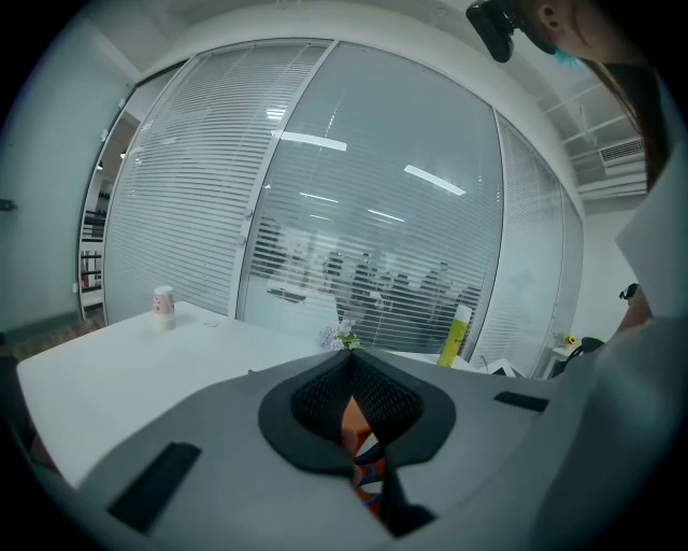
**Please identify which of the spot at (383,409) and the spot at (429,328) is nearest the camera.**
the spot at (383,409)

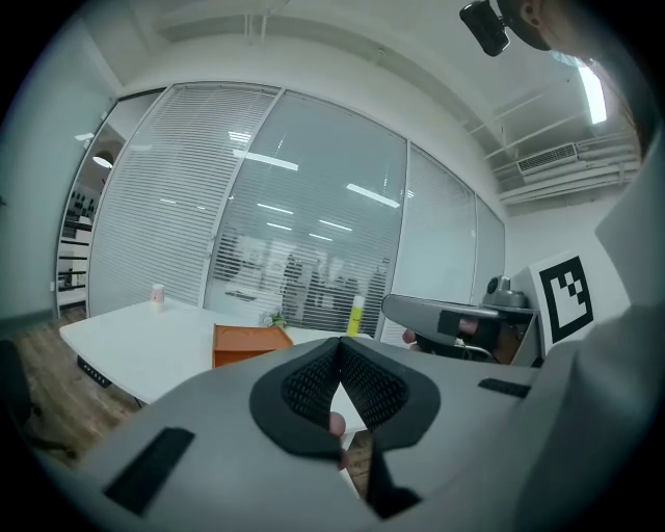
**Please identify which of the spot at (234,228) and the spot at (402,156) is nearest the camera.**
the spot at (234,228)

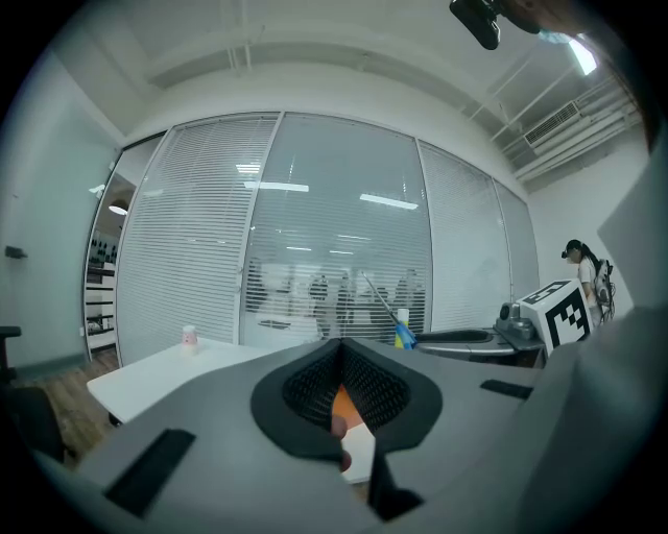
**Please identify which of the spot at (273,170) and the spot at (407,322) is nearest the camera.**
the spot at (407,322)

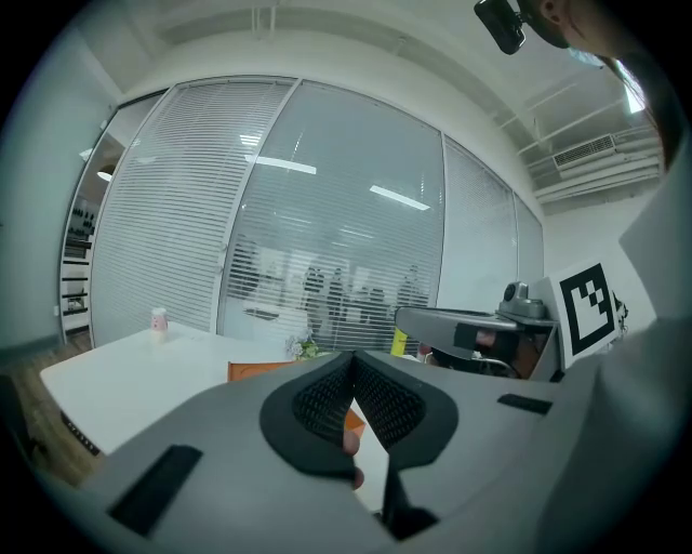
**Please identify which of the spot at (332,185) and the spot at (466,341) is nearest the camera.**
the spot at (466,341)

